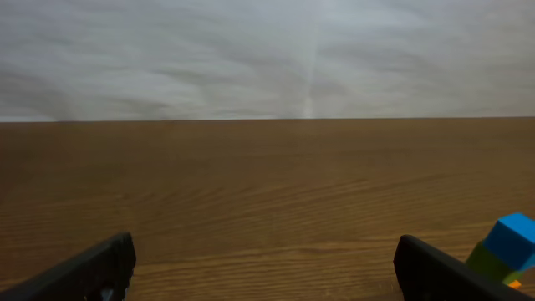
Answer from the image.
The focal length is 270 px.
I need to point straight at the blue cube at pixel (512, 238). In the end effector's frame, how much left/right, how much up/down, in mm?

182 millimetres to the right / 74 millimetres down

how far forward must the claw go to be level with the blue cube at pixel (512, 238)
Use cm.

9.2 centimetres

